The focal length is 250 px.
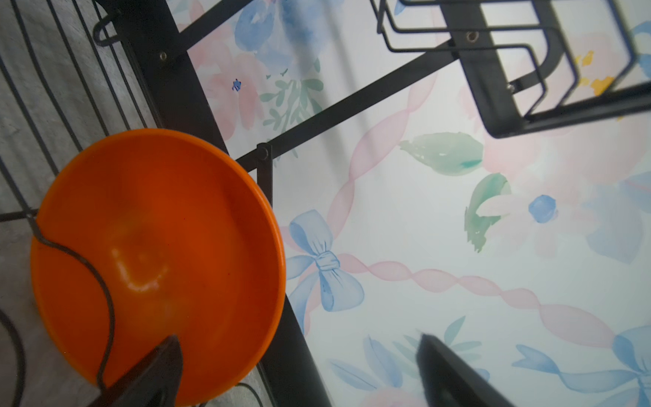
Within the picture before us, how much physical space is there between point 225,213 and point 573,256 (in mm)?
392

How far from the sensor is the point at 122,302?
0.375 ft

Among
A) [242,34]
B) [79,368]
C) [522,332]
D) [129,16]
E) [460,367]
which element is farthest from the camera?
[522,332]

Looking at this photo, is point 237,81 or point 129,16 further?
point 237,81

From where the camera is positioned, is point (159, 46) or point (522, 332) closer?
point (159, 46)

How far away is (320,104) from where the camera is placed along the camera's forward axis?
298mm

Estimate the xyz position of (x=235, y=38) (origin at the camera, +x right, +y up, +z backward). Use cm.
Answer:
(-10.7, 18.2, -28.6)

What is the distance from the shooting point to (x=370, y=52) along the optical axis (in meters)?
0.284

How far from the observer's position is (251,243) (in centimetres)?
11.1

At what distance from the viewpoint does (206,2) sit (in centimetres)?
27.9

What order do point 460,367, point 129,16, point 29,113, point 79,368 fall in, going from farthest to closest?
point 129,16, point 29,113, point 79,368, point 460,367

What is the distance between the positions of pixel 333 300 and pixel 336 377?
0.396 ft

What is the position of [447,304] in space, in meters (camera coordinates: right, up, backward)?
(0.157, -0.125, -0.341)

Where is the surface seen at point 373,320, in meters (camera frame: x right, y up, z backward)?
(0.064, -0.154, -0.353)

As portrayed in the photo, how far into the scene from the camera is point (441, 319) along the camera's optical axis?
13.60 inches

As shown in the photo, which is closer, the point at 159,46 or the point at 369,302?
the point at 159,46

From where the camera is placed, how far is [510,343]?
0.345m

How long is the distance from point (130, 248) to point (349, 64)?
271 millimetres

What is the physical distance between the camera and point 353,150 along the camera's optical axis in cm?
30.8

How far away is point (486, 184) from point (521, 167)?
1.45 inches

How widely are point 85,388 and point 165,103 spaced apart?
17.7cm

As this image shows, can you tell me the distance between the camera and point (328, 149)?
309 mm

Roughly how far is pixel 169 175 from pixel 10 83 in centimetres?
11.3
